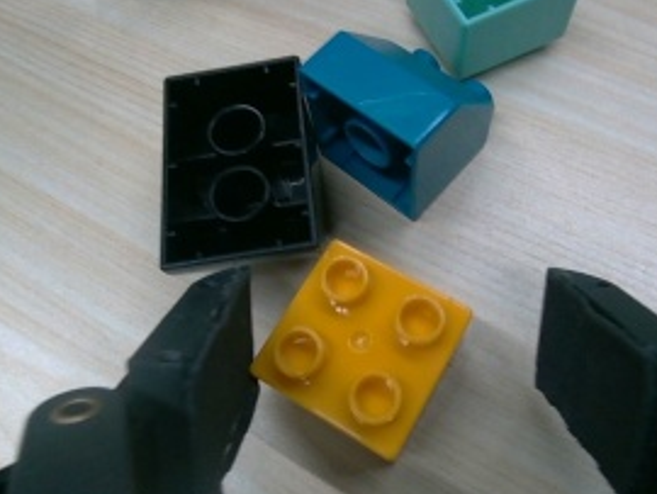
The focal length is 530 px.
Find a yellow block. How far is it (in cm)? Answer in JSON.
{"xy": [363, 346], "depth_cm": 9.9}
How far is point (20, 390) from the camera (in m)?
0.124
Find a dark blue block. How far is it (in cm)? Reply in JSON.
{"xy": [395, 118], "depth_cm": 10.3}
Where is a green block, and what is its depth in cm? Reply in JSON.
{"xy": [492, 15], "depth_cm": 12.3}
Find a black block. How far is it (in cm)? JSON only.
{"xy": [237, 161], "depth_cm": 11.6}
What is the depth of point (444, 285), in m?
0.123
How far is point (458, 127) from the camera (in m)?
0.110
